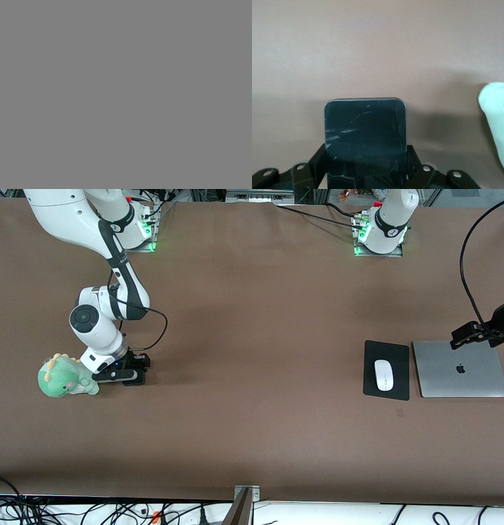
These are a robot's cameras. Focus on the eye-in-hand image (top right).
[request] distance from the point at (360, 100) to the black phone at (365, 126)?
[reply] about 2.3 centimeters
[request] Depth to the black phone at (365, 126), please.
[reply] about 13.5 centimeters
[request] Which of these is closer to the viewer: the point at (360, 100) or the point at (449, 79)?
[reply] the point at (360, 100)
[request] Can you see whether the point at (461, 177) or the point at (325, 126) is farther from the camera?
[reply] the point at (325, 126)
[request] I'd like the distance from the camera to the point at (287, 106).
[reply] about 16.8 centimeters
[request] What's the distance to the point at (291, 46) from the camera position?
[reply] about 16.6 centimeters
[request] Along the viewing direction, how far away is the point at (486, 6)?
[reply] about 17.3 centimeters
[request] I want to know how far the point at (291, 46) is from the point at (486, 6).
[reply] about 22.4 centimeters
